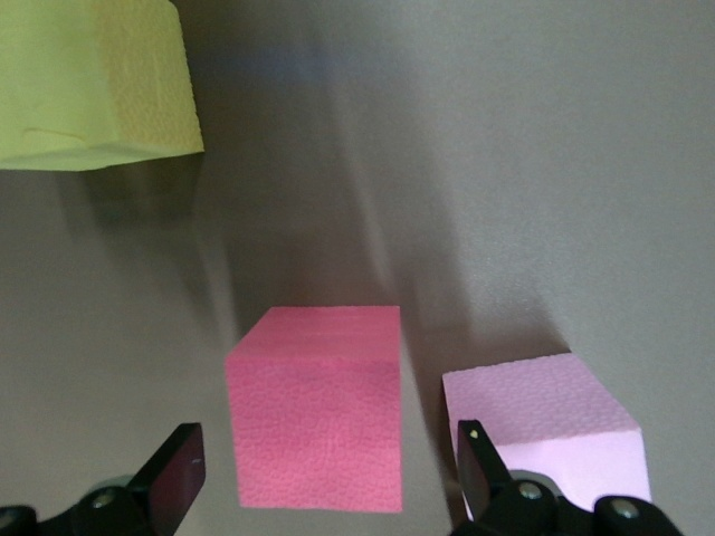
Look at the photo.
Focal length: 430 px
> I'd like to know the vertical offset, gripper frame, from my fingers' line to the pink cube @ (x=543, y=419). I need it in mm.
Up: 9 millimetres
> Say the depth of the yellow cube @ (x=95, y=84). I need it in mm.
Approx. 132 millimetres
> How far does the pink cube @ (x=543, y=419) lie from the point of view of this shot in mm?
Approx. 151 millimetres
> Does reaching the yellow cube @ (x=95, y=84) mean moving the hand left or right?
Left
> The gripper tips — how far from the red cube @ (x=315, y=407) in mm?
Approx. 33 millimetres
> Lateral offset direction of the pink cube @ (x=543, y=419) relative to the TCP: left or right?
Right
> In the image, to point at the yellow cube @ (x=95, y=84), up or down for the end effector?
Up
